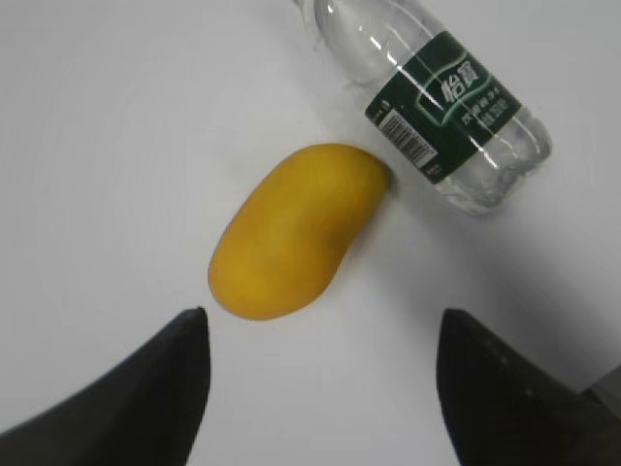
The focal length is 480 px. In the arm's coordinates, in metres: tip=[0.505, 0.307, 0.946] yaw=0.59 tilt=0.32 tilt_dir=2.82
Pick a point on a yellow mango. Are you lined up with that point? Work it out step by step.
Yellow mango: at (281, 249)
Going straight down, the gripper lands at: (372, 241)
Offset right in the image ≈ -0.042 m
Offset up in the image ≈ 0.003 m
Image right, in the arm's axes = (cos(yaw), sin(yaw)) = (cos(0.59), sin(0.59)) = (0.831, 0.556)
Image up, in the arm's axes = (-sin(yaw), cos(yaw)) = (-0.556, 0.831)
Move = offset right × image right + offset up × image up = -0.042 × (0.831, 0.556) + 0.003 × (-0.556, 0.831) = (-0.037, -0.021) m
Target = tip + move = (0.505, 0.307) + (-0.037, -0.021) = (0.468, 0.286) m
Length of the move = √((-0.037)² + (-0.021)²) = 0.043 m
Lined up (within 0.02 m)? 0.043 ≥ 0.02, so no
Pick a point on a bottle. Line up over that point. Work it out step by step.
Bottle: at (447, 114)
Going straight down, the gripper lands at: (372, 241)
Offset right in the image ≈ 0.036 m
Offset up in the image ≈ 0.071 m
Image right, in the arm's axes = (cos(yaw), sin(yaw)) = (cos(0.59), sin(0.59)) = (0.831, 0.556)
Image up, in the arm's axes = (-sin(yaw), cos(yaw)) = (-0.556, 0.831)
Move = offset right × image right + offset up × image up = 0.036 × (0.831, 0.556) + 0.071 × (-0.556, 0.831) = (-0.010, 0.079) m
Target = tip + move = (0.505, 0.307) + (-0.010, 0.079) = (0.495, 0.386) m
Length of the move = √((-0.010)² + 0.079²) = 0.080 m
Lined up before the move (within 0.02 m)? 0.080 ≥ 0.02, so no
